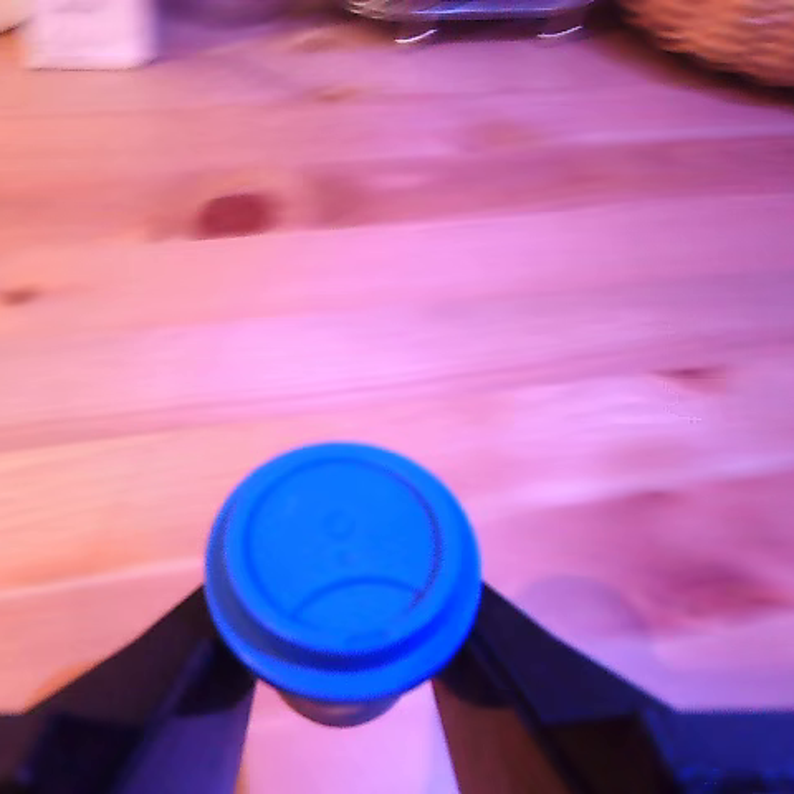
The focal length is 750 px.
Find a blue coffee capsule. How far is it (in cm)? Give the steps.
Pixel: (341, 569)
Endpoints: (235, 487), (450, 659)
Size in the image = sqrt((450 - 235)^2 + (659 - 487)^2) = 275 px
Actual size ≈ 3.1 cm
Distance from the camera = focal length * actual size / size in the image = 750 * 3.1 / 275 = 8.5 cm
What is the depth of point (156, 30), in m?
0.377
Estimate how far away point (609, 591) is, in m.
0.216
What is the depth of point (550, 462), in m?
0.241
